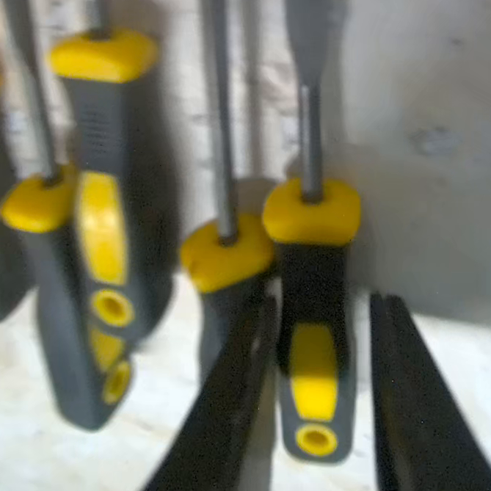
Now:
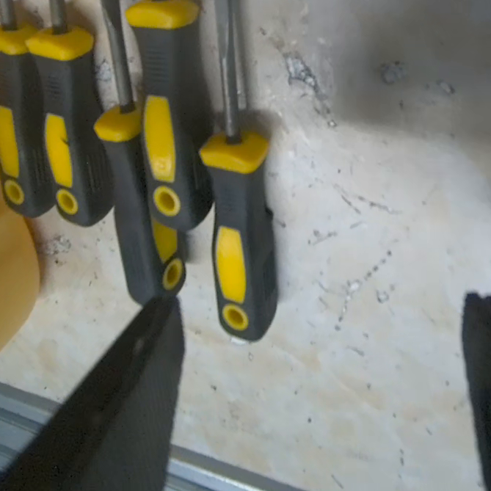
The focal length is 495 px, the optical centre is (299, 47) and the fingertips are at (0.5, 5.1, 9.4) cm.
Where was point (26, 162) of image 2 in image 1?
out of view
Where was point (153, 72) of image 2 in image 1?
[90, 139]
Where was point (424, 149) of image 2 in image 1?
[466, 235]
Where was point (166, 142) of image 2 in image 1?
[111, 234]
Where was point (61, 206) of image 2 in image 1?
out of view
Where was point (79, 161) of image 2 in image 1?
out of view
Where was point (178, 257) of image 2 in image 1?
[124, 363]
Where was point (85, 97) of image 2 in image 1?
out of view
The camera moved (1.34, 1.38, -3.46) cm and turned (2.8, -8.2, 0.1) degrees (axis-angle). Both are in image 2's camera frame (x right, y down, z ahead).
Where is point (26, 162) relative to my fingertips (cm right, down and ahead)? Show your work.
Match in image 1: out of view, so can't triangulate
Estimated depth ≈ 15.4 cm
Right of the camera ≈ -8.5 cm
Down from the camera ≈ 3.4 cm
From the fingertips = (right, down, depth) - fingertips = (-8.5, 3.4, 15.4) - (0.5, 5.1, 9.4) = (-9.0, -1.7, 6.0) cm
Would the fingertips close on that exact spot? no
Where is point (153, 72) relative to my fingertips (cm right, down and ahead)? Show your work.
Match in image 1: (90, 139)
Lens distortion: small
Without the rotation = (90, 139) rotated by (-2.8, 8.2, -0.1) degrees = (168, 160)
Shift in y = 160 - 72 = 88 px
Pixels from centre = 160 - 47 = 113 px
Depth = (focal length × move down - pixels from centre × move ahead) / shift = (495 × 1.38 - 113 × (-3.46)) / 88 = (683.1 - (-390.98)) / 88 = 1074.08 / 88 = 12.2 cm
Right of the camera = (x - centre x) × depth / focal length = (153 - 299) × 12.2 / 495 = -3.6 cm
Down from the camera = (y - centre y) × depth / focal length = (72 - 47) × 12.2 / 495 = 0.6 cm
From the fingertips = (right, down, depth) - fingertips = (-3.6, 0.6, 12.2) - (0.5, 5.1, 9.4) = (-4.1, -4.5, 2.8) cm
Would the fingertips close on that exact spot? no
